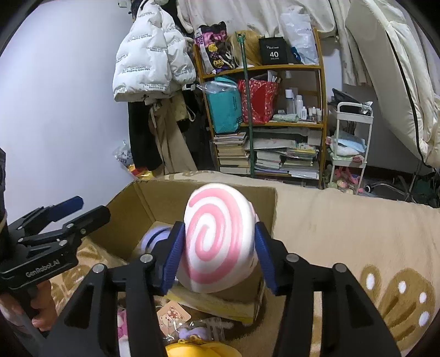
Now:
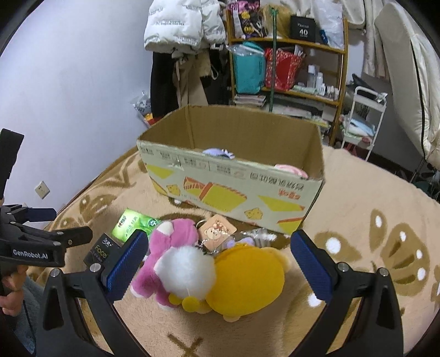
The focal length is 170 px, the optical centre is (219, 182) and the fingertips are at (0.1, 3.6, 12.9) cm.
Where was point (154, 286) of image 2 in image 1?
out of view
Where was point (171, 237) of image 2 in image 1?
[122, 328]
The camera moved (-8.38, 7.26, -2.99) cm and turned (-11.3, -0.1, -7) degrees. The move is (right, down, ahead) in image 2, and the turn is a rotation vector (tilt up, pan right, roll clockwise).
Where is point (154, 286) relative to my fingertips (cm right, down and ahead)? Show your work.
Same point in image 1: out of view, so can't triangulate
Depth ≈ 15.1 cm
Right of the camera ≈ -7.1 cm
Down from the camera ≈ 11.5 cm
Offset = (right, down, depth) - fingertips = (-7.1, 11.5, 15.1) - (0.1, 3.6, 12.9) = (-7.2, 7.9, 2.2) cm
Is that point where the fingertips would close? no
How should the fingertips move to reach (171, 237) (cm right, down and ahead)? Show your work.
Same point in image 1: (122, 328)
Lens distortion: too large to triangulate
Depth ≈ 18.4 cm
Right of the camera ≈ -5.5 cm
Down from the camera ≈ 6.4 cm
Offset = (right, down, depth) - fingertips = (-5.5, 6.4, 18.4) - (0.1, 3.6, 12.9) = (-5.6, 2.8, 5.5) cm
Is that point where the fingertips would close? no
